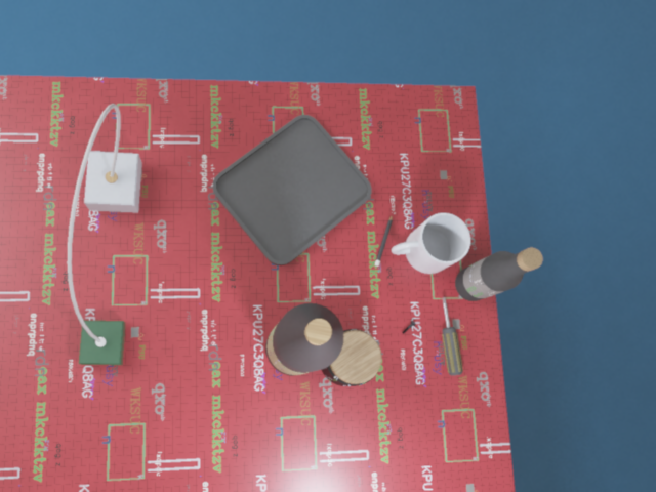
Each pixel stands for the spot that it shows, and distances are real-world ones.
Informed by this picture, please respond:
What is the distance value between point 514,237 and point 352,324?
49.60 inches

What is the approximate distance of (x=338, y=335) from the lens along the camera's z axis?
0.832 m

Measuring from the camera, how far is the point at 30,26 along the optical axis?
2101mm

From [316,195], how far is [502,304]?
47.41 inches

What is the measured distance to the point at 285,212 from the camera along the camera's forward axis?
1.115 meters

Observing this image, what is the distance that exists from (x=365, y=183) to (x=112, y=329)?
48.7 cm

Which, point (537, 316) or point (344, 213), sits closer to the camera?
point (344, 213)

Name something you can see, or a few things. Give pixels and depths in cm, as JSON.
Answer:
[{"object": "bottle", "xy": [496, 274], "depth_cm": 98.6}, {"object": "screwdriver", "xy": [451, 346], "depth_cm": 108.8}, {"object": "jar", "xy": [355, 360], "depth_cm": 98.4}, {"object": "tray", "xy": [291, 190], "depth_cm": 112.5}]

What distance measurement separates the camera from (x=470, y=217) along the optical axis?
3.834 ft

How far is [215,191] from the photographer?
3.599 ft

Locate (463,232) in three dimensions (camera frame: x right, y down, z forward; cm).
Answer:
(22.2, -2.3, 107.6)

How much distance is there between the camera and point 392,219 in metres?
1.139

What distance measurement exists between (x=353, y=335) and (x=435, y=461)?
0.867ft

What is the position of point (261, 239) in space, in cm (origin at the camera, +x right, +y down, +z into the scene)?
(-11.1, -1.1, 109.9)

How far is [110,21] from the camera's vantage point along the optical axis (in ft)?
7.045

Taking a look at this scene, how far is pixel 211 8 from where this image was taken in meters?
2.213

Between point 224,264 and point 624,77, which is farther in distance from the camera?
point 624,77

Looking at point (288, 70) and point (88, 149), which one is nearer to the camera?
point (88, 149)
